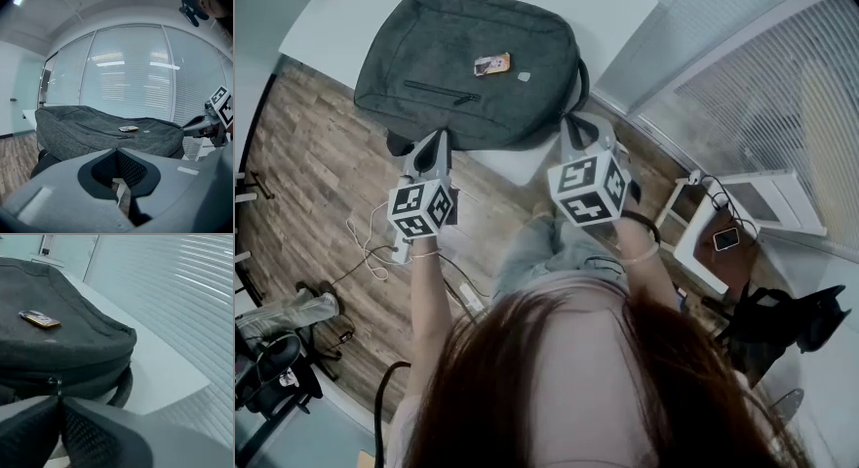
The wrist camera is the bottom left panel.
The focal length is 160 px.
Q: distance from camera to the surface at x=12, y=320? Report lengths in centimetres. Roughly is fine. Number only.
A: 20
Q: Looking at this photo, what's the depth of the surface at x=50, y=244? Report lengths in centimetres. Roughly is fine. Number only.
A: 219
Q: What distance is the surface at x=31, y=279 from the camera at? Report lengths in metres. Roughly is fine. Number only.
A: 0.32
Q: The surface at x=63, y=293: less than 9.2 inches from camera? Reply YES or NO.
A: NO.
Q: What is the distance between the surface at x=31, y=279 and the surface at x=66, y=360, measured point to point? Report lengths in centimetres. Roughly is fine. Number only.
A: 32
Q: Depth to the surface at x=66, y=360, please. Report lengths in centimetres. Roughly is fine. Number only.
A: 13
